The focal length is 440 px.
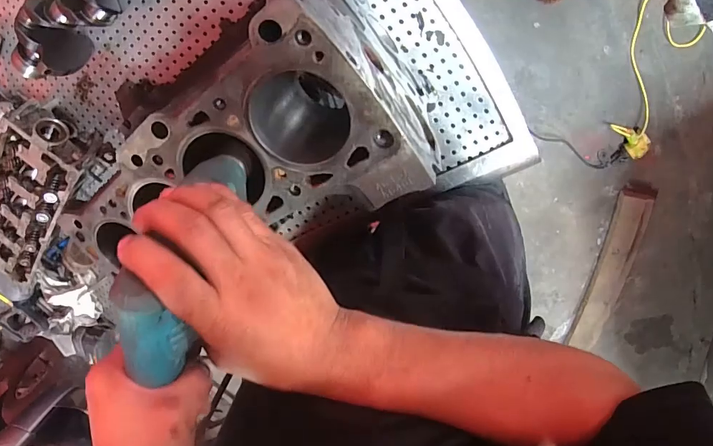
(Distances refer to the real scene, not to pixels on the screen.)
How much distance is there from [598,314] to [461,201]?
4.056 feet

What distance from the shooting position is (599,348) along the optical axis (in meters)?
1.554

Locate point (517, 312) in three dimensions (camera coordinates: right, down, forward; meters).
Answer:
(0.175, 0.086, 0.443)

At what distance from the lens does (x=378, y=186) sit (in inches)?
12.68

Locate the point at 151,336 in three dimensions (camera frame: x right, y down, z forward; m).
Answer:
(-0.109, 0.060, 0.212)

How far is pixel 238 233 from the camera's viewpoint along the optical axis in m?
0.238

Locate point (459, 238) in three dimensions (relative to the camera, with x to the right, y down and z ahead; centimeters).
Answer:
(11.7, 1.4, 49.3)

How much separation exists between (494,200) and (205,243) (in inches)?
17.62

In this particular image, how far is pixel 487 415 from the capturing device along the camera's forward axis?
250mm

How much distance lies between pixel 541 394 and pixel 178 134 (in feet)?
1.052

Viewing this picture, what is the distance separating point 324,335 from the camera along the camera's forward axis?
0.258 meters

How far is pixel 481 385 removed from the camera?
0.256 meters

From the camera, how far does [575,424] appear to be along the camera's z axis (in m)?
0.241

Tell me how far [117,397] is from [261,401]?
4.07 inches

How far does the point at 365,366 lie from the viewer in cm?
25.6

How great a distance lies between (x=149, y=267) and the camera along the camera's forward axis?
200 millimetres
